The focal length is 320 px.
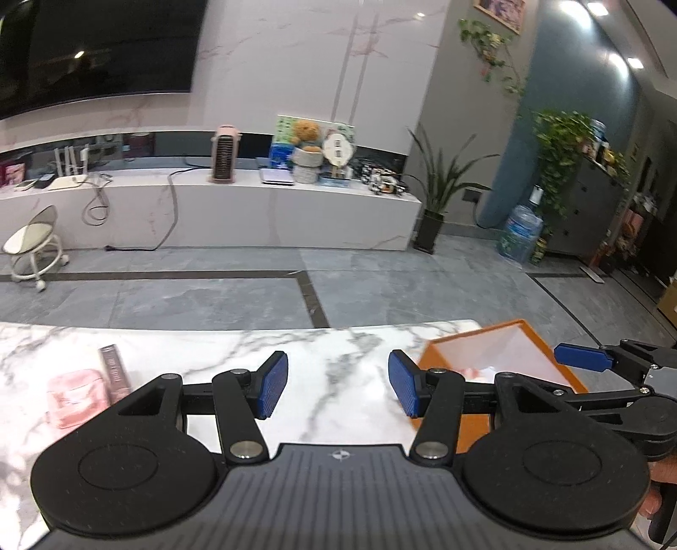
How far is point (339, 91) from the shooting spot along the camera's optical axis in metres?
1.381

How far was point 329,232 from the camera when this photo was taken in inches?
61.10

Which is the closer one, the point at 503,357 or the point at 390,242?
the point at 503,357

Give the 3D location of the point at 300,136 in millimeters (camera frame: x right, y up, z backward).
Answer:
(-188, 700, -1380)

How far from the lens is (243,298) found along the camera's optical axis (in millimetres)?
1159

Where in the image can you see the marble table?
(203, 351)

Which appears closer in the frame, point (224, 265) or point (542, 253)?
point (224, 265)

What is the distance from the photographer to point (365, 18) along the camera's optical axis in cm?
116.1

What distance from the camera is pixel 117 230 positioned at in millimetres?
1165

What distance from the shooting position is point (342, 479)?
0.177ft

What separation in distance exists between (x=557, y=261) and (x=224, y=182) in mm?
2771

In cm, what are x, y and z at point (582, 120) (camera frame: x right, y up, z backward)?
(185.3, 124.8, -163.3)

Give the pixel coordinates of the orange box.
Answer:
(507, 338)

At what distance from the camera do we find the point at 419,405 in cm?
10.0

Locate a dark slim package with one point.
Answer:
(112,372)

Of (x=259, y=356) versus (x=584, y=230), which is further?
(x=584, y=230)

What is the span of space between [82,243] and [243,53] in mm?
1166

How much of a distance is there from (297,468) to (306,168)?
4.902 feet

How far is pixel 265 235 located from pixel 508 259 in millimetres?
1717

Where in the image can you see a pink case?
(75, 401)

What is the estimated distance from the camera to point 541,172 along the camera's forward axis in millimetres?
2048
